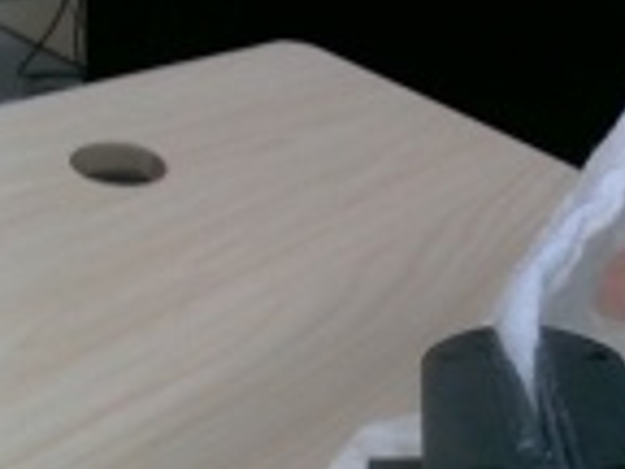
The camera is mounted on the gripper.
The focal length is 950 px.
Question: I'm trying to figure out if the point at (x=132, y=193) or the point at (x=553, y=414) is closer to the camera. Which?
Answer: the point at (x=553, y=414)

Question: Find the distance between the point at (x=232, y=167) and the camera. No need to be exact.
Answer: 54 cm

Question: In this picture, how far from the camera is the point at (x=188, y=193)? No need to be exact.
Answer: 51 cm

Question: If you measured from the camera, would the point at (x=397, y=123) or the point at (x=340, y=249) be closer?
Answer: the point at (x=340, y=249)

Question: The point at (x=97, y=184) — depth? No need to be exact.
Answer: 50 cm

